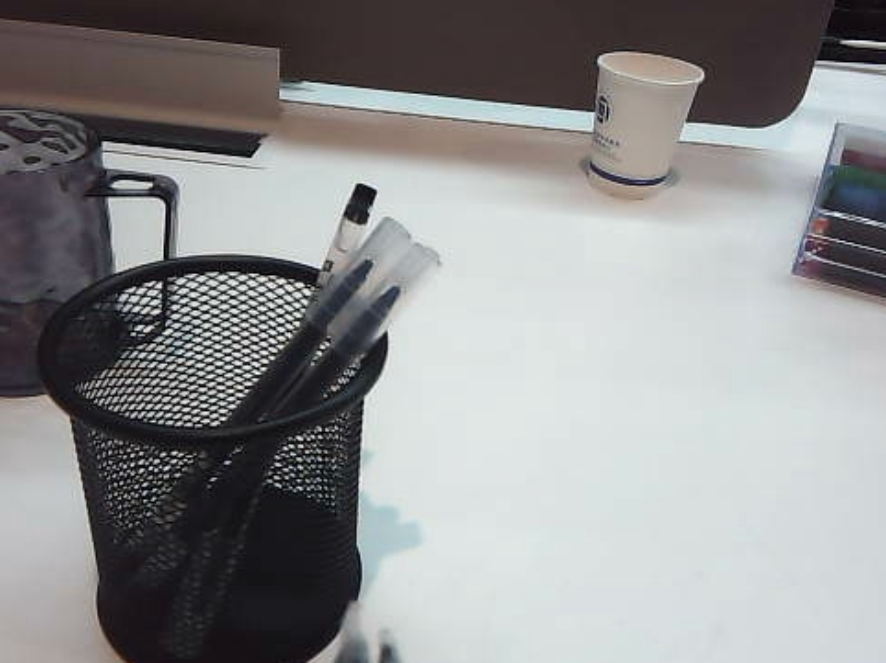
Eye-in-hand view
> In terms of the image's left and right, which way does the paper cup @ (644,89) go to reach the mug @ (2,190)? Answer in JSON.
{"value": "left"}
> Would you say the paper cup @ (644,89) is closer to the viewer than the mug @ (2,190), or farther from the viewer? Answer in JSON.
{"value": "farther"}
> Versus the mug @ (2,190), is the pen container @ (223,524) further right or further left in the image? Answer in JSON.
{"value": "right"}
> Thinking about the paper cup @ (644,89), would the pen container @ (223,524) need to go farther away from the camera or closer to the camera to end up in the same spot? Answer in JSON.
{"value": "farther"}
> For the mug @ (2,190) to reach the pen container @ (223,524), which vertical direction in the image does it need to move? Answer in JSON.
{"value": "down"}
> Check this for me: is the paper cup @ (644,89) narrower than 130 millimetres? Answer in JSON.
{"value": true}
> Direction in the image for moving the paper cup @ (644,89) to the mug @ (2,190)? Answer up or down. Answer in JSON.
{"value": "down"}
